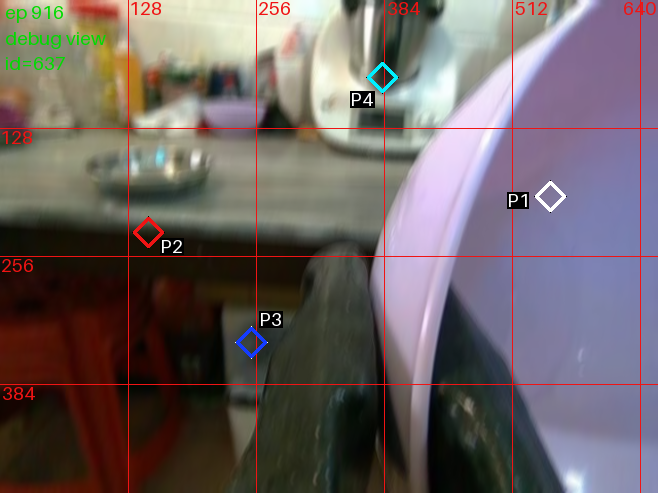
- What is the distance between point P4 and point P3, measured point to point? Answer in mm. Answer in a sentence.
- In the real scene, point P4 and point P3 are separated by 651 mm, point to point.
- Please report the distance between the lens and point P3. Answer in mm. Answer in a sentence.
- The picture puts point P3 at a depth of 979 mm.
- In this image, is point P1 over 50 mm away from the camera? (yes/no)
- Yes
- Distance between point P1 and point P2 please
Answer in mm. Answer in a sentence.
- The actual distance between point P1 and point P2 is close to 431 mm.
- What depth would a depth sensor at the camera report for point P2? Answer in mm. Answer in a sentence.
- In this image, the depth of point P2 is roughly 460 mm.
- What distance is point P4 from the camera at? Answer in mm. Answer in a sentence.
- The camera is separated from point P4 by 829 mm.
